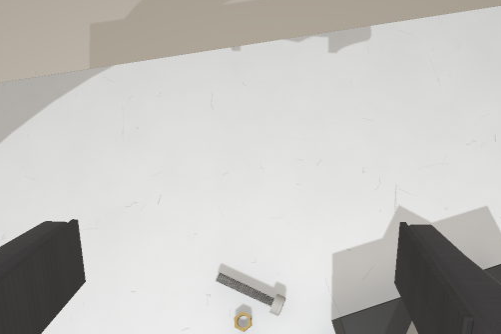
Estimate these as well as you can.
[request] Distance and direction, both horizontal and vertical, from the gripper's aim to the nut?
A. left: 0.027 meters, then down: 0.156 meters B. right: 0.027 meters, then down: 0.156 meters C. right: 0.027 meters, then up: 0.156 meters D. left: 0.027 meters, then up: 0.156 meters
[reply] A. left: 0.027 meters, then down: 0.156 meters
[request] How much should the hand move up or down, in its own frame, to line up with pixel (x=88, y=300)?
A. down: 0.149 meters B. up: 0.149 meters
[reply] A. down: 0.149 meters
[request] How deep is the bolt relative to the fingertips, in the gripper's pointing direction?
A. 0.366 meters B. 0.703 meters C. 0.190 meters D. 0.099 meters
[reply] C. 0.190 meters
[request] Which way must you shift to be aligned with pixel (x=88, y=300): left or right?
A. right B. left
[reply] B. left
[request] Vertically, in the tool's frame, how far is it from the tool tip's line to the bolt?
A. up: 0.139 meters B. down: 0.139 meters
[reply] B. down: 0.139 meters
[request] Lateral offset direction of pixel (x=316, y=191) relative to the TCP: left or right?
A. right B. left
[reply] A. right
[request] Which way is pixel (x=460, y=142), left or right of the gripper jaws?
A. right B. left
[reply] A. right
